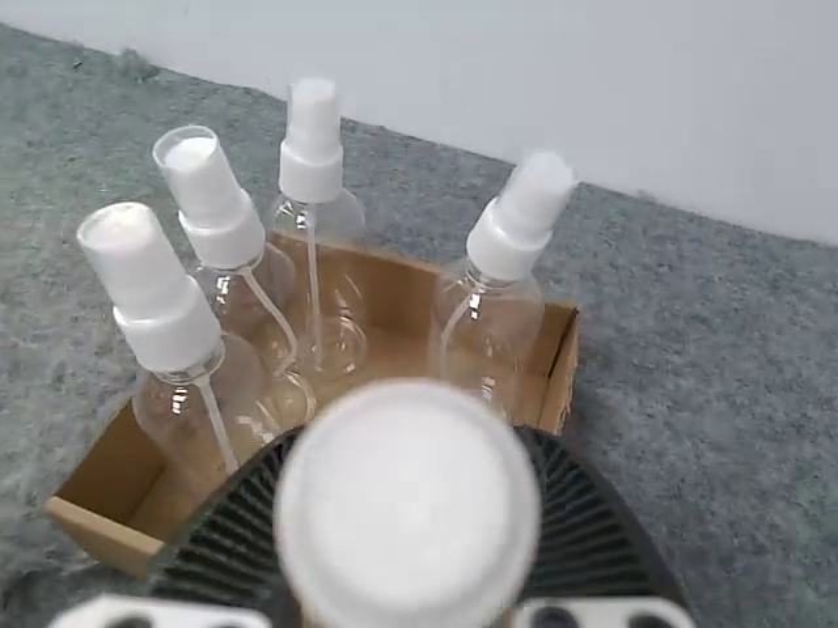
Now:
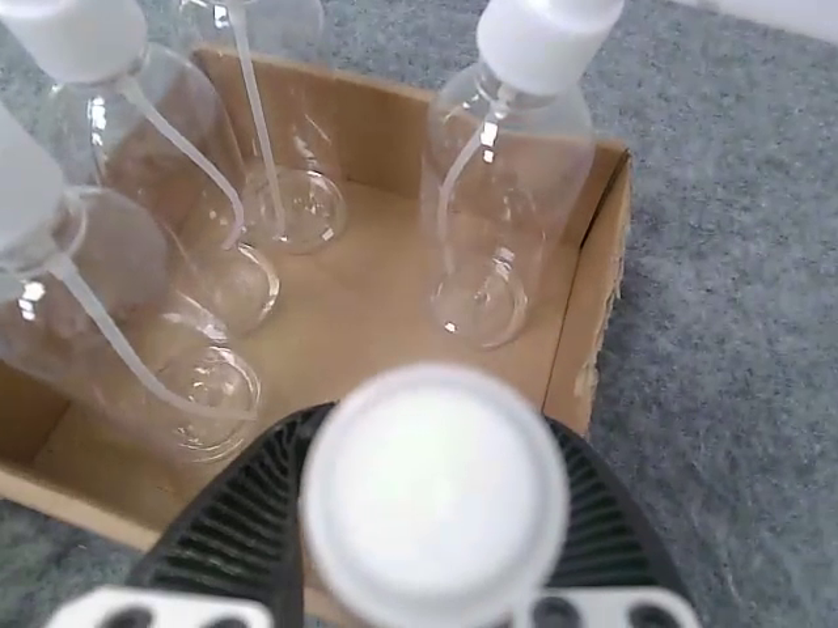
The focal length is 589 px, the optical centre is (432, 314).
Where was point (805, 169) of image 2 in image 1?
[723, 323]
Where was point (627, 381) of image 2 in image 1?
hidden
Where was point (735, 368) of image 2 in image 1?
[670, 477]
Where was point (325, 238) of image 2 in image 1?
[348, 370]
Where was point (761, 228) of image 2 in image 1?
[689, 367]
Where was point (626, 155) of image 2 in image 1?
[575, 311]
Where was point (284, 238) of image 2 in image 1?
[319, 368]
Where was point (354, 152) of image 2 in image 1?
[377, 303]
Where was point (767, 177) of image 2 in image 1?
[694, 329]
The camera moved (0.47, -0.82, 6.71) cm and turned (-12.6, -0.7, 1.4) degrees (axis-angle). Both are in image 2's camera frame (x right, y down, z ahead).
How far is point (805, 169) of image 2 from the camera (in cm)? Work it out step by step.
In image 1: (723, 323)
Lens distortion: small
Corrected for the turn = (723, 323) rotated by (12.6, 0.7, -1.4) degrees = (737, 184)
Disparity in x = 737 - 805 = -68 px
Pixels from centre = 737 - 432 = 305 px
Depth = (focal length * move right - pixels from centre * move ahead) / disparity = (589 * 0.47 - 305 * 6.71) / (-68) = (276.83 - 2046.55) / (-68) = -1769.72 / (-68) = 26.0 cm
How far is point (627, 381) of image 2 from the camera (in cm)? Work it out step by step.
In image 1: hidden, so can't triangulate
Estimated depth ~ 20.9 cm
